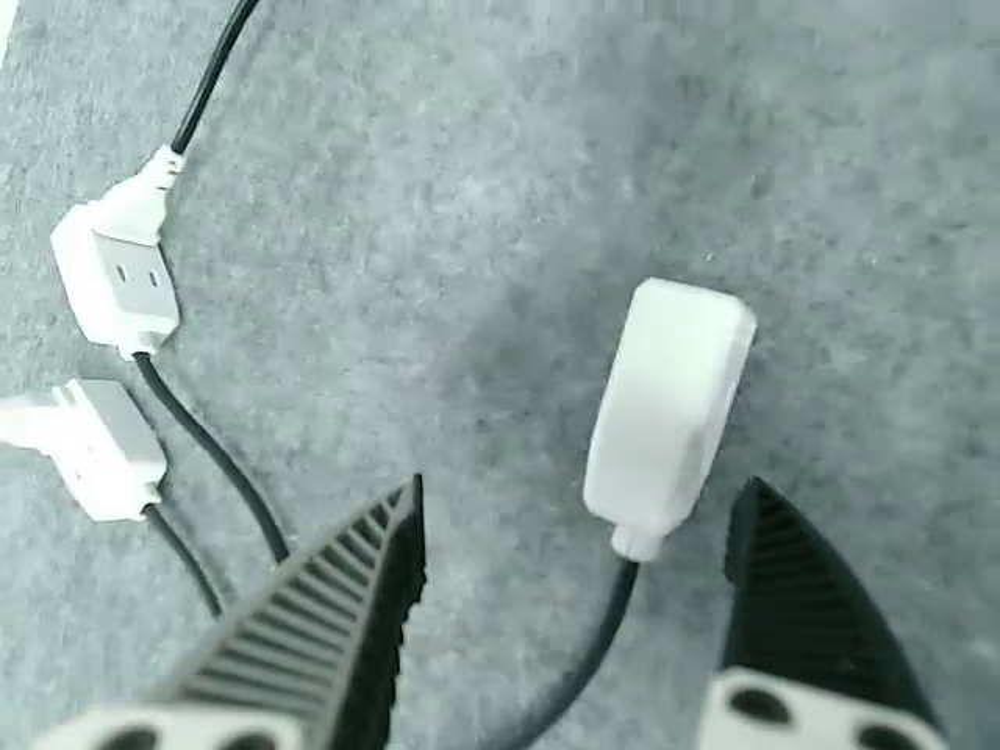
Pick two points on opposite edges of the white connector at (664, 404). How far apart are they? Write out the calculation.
True span ≈ 5.3 cm
Opposite edges: (618, 552), (702, 287)
Apparent span = √((702 - 618)² + (552 - 287)²) = 278 px
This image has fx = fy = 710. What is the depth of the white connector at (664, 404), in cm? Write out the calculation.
Depth = focal length × true span / apparent span = 710 × 5.3 / 278 = 13.5 cm
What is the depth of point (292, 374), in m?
0.19
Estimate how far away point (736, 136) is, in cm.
14.4
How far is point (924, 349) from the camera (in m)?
0.13
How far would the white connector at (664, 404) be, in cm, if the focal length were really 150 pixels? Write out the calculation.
Depth = focal length × true span / apparent span = 150 × 5.3 / 278 = 2.9 cm
